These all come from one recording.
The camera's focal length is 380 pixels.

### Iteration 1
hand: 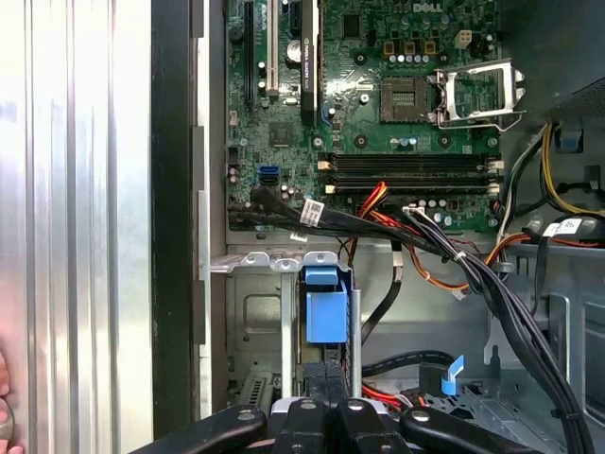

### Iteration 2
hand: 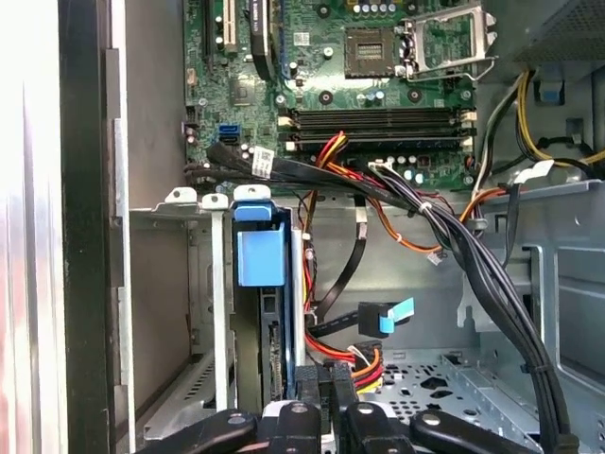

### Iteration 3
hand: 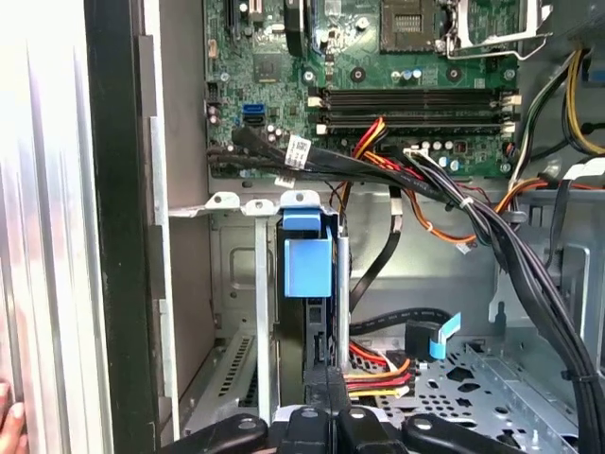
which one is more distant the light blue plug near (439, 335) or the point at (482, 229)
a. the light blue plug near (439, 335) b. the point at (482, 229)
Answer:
b. the point at (482, 229)
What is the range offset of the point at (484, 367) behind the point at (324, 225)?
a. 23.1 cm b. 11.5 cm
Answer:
b. 11.5 cm
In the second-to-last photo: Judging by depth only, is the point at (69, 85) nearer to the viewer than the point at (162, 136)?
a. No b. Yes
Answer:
b. Yes
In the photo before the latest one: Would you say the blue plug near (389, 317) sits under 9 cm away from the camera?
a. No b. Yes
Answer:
a. No
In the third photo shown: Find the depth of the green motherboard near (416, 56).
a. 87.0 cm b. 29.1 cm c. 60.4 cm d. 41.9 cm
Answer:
b. 29.1 cm
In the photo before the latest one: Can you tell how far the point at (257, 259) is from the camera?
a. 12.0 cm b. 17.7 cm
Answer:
b. 17.7 cm
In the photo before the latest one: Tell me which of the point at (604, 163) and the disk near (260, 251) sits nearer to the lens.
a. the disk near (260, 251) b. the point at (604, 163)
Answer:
a. the disk near (260, 251)
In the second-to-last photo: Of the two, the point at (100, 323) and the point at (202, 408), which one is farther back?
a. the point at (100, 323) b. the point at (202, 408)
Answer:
b. the point at (202, 408)
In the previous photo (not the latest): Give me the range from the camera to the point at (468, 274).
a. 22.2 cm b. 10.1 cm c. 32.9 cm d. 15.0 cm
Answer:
a. 22.2 cm
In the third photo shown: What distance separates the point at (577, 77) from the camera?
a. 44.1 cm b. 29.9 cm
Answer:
b. 29.9 cm
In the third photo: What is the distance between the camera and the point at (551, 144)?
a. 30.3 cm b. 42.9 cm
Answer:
a. 30.3 cm
